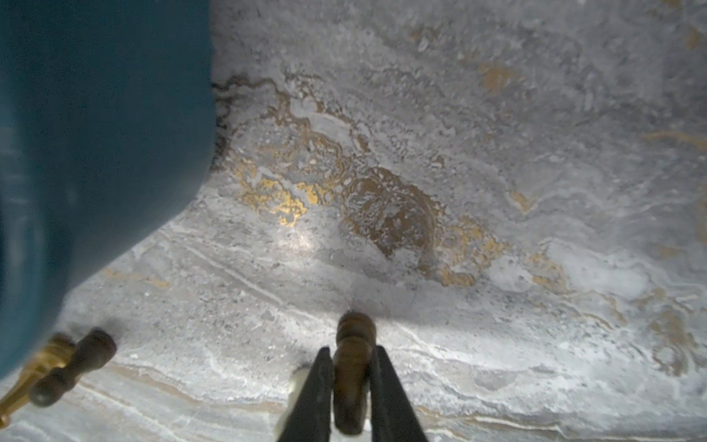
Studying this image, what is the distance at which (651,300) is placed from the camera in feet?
0.346

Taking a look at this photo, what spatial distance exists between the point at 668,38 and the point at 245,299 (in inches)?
6.51

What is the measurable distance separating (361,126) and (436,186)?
33 millimetres

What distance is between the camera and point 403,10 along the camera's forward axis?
0.081 meters

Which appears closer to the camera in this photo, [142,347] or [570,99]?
[570,99]

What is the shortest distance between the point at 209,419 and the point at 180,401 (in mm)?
17

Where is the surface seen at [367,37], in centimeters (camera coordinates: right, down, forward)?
(0.4, -5.4, 8.4)

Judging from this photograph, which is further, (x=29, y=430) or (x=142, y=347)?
(x=29, y=430)

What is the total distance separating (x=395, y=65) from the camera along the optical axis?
0.086 m

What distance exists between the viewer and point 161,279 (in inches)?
4.70

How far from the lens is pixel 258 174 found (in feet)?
0.332

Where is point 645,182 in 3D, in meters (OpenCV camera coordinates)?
(0.097, -0.012, 0.091)

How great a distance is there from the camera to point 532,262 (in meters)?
0.104

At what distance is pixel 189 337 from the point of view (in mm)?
128

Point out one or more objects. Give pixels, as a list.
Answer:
- box (90, 134)

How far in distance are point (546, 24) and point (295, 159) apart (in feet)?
0.286

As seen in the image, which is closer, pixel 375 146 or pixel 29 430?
pixel 375 146

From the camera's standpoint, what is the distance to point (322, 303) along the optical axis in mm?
117
